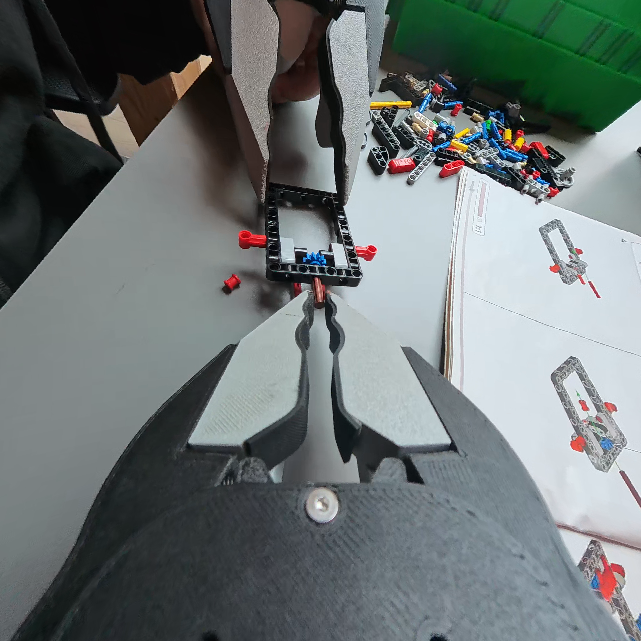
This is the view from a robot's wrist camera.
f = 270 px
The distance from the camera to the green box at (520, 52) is 28 cm.
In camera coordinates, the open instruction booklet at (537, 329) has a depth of 20 cm.
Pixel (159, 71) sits 24 cm from the camera.
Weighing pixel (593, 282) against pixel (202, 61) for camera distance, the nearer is pixel (593, 282).
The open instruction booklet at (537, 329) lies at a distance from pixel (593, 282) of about 8 cm.
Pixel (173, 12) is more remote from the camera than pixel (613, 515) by 6 cm.
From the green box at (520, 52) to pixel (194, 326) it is 41 cm.
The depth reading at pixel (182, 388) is 8 cm.
